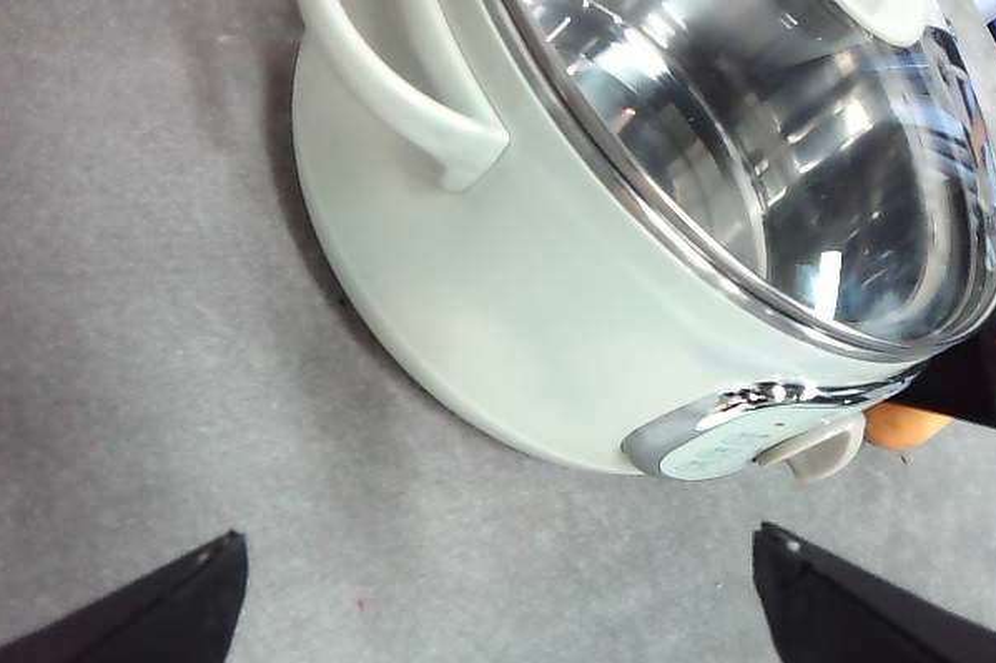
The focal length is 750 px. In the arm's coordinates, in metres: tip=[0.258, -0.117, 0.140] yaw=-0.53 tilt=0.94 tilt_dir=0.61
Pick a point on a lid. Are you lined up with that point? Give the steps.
Lid: at (808, 157)
Going straight down, the gripper lands at: (291, 654)
Error right in the picture ≈ 0.176 m
Error up in the picture ≈ 0.208 m
Picture right, in the arm's axes = (cos(yaw), sin(yaw)) = (cos(-0.53), sin(-0.53)) = (0.863, -0.506)
Picture up, in the arm's axes = (-sin(yaw), cos(yaw)) = (0.506, 0.863)
Move = error right × picture right + error up × picture up = 0.176 × (0.863, -0.506) + 0.208 × (0.506, 0.863) = (0.257, 0.090) m
Target = tip + move = (0.258, -0.117) + (0.257, 0.090) = (0.515, -0.027) m
Length of the move = √(0.257² + 0.090²) = 0.272 m
Lined up (within 0.02 m)? 0.272 ≥ 0.02, so no
